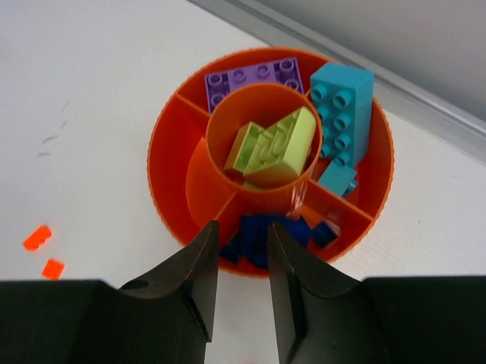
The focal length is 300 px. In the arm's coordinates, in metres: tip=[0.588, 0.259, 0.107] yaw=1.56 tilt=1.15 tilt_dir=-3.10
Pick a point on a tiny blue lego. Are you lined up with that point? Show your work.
Tiny blue lego: pixel (323, 235)
Going straight down, the gripper lands at: (254, 242)
Error right in the picture: about 0.049 m
Error up in the picture: about 0.006 m
Picture right, in the arm's axes = (cos(yaw), sin(yaw)) = (cos(1.56), sin(1.56)) = (0.011, 1.000)
Picture up, in the arm's axes = (-sin(yaw), cos(yaw)) = (-1.000, 0.011)
Move = error right * picture right + error up * picture up = 0.049 * (0.011, 1.000) + 0.006 * (-1.000, 0.011) = (-0.005, 0.049) m
New position = tip + move = (0.588, 0.259) + (-0.005, 0.049) = (0.583, 0.308) m
Length of the move = sqrt((-0.005)^2 + 0.049^2) = 0.049 m
Lined up (within 0.02 m)? 0.049 >= 0.02, so no
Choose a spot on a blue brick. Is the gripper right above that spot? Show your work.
Blue brick: pixel (342, 89)
Going straight down, the gripper lands at: (254, 242)
Error right in the picture: about 0.056 m
Error up in the picture: about 0.079 m
Picture right, in the arm's axes = (cos(yaw), sin(yaw)) = (cos(1.56), sin(1.56)) = (0.011, 1.000)
Picture up, in the arm's axes = (-sin(yaw), cos(yaw)) = (-1.000, 0.011)
Move = error right * picture right + error up * picture up = 0.056 * (0.011, 1.000) + 0.079 * (-1.000, 0.011) = (-0.078, 0.057) m
New position = tip + move = (0.588, 0.259) + (-0.078, 0.057) = (0.510, 0.316) m
Length of the move = sqrt((-0.078)^2 + 0.057^2) = 0.097 m
Lined up (within 0.02 m)? 0.097 >= 0.02, so no
